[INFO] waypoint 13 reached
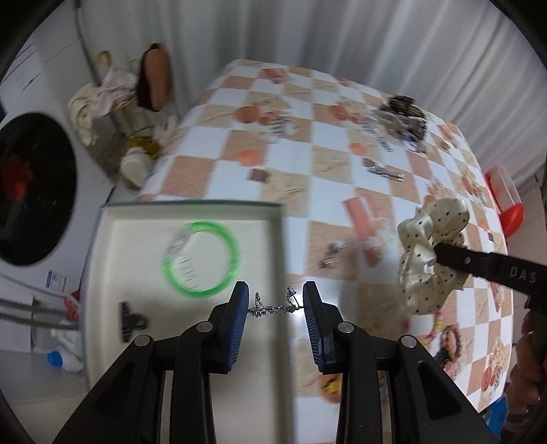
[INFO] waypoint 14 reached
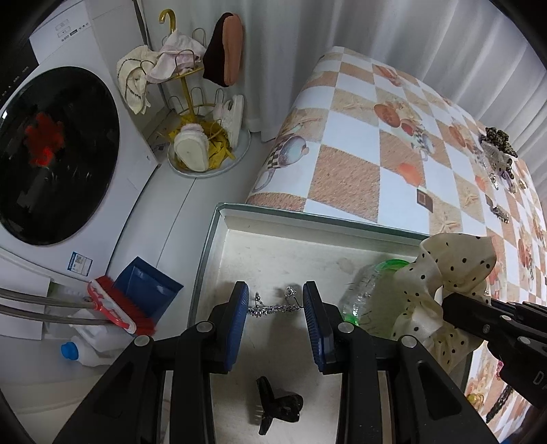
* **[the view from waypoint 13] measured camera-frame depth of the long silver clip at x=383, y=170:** 296mm
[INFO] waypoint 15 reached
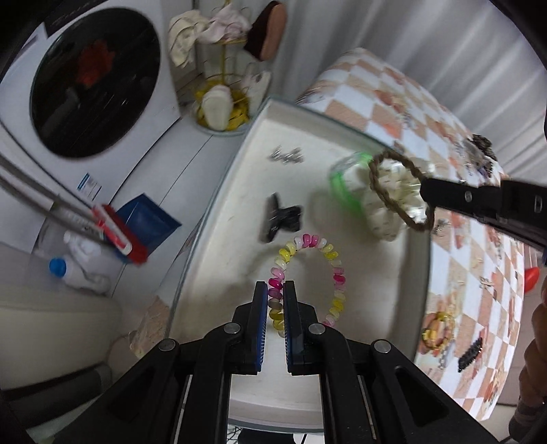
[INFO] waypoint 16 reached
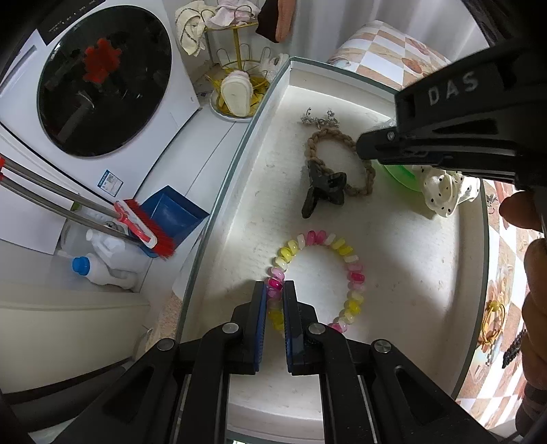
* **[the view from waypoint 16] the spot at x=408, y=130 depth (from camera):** 65mm
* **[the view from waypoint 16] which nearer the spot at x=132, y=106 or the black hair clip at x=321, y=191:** The black hair clip at x=321, y=191
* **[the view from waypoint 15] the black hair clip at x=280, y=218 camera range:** 172mm
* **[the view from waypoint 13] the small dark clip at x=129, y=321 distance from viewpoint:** 158mm
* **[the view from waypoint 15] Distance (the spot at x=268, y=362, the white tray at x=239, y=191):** 152mm
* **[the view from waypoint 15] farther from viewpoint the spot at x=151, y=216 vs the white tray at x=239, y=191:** The spot at x=151, y=216
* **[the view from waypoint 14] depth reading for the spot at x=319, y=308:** 93mm
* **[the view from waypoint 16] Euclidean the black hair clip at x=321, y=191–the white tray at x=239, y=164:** 54mm
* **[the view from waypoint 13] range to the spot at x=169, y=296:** 185mm
